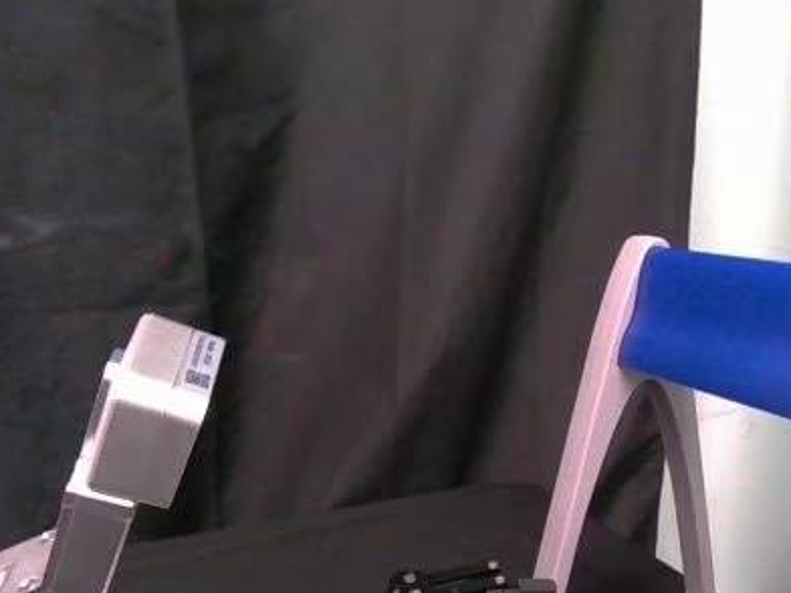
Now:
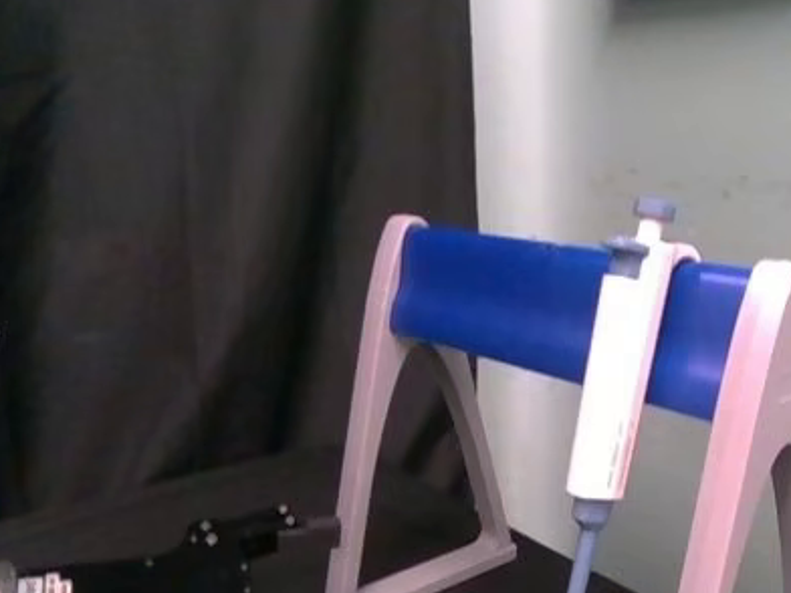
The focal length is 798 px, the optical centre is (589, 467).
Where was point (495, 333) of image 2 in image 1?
[760, 374]
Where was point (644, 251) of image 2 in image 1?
out of view
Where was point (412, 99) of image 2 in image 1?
[632, 125]
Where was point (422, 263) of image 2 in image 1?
[665, 289]
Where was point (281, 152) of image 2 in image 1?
[496, 177]
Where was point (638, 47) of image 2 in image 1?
out of view
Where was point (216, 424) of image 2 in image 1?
[407, 453]
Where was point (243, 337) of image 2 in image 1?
[441, 365]
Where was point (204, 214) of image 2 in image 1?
[416, 238]
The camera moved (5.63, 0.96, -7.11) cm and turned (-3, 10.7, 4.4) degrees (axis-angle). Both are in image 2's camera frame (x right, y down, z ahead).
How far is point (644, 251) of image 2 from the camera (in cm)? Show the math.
In image 1: out of view, so can't triangulate
Depth ~ 34.9 cm
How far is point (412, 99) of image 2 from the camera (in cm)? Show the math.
In image 1: (632, 125)
Lens distortion: small
With the camera's turn undone = (632, 125) rotated by (3, -10.7, -4.4) degrees = (453, 74)
Disparity in x = 453 - 412 = 41 px
Pixels from centre = 453 - 589 = -136 px
Depth = (focal length * move right - pixels from centre * move ahead) / disparity = (798 * 5.63 - (-136) * (-7.11)) / 41 = (4492.74 - 966.96) / 41 = 3525.78 / 41 = 86.0 cm
